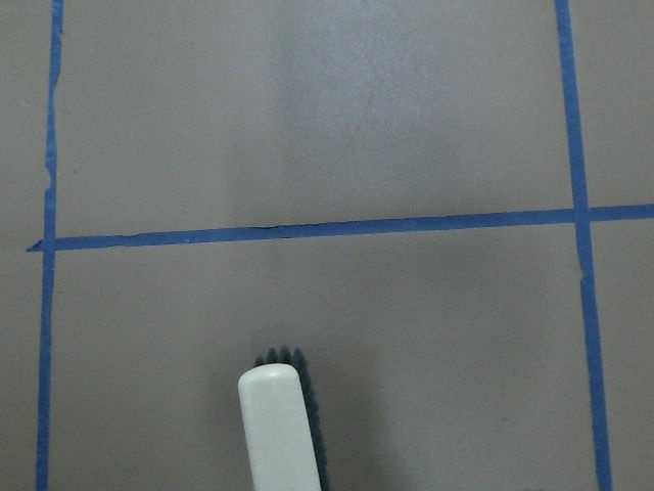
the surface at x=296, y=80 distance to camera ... 366 mm
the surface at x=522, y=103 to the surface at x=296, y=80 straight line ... 170 mm
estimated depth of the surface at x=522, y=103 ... 348 mm
